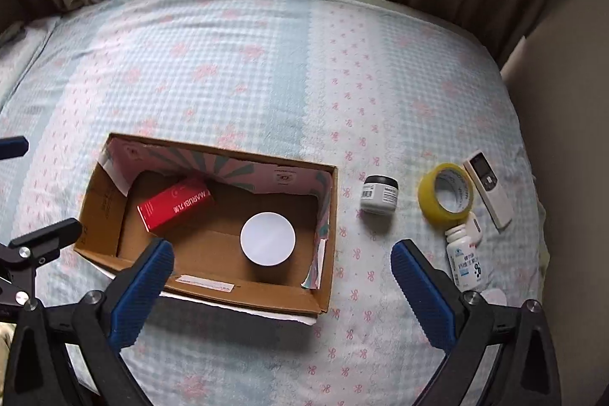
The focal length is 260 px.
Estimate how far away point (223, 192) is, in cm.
36.9
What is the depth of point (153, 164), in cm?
34.9
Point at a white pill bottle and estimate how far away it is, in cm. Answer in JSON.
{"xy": [464, 258], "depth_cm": 31.3}
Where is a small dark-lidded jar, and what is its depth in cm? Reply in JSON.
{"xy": [379, 194], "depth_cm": 34.2}
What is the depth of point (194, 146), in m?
0.305
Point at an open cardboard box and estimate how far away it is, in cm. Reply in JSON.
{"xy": [238, 295], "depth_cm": 23.8}
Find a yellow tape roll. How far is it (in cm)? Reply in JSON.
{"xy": [445, 195], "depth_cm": 38.0}
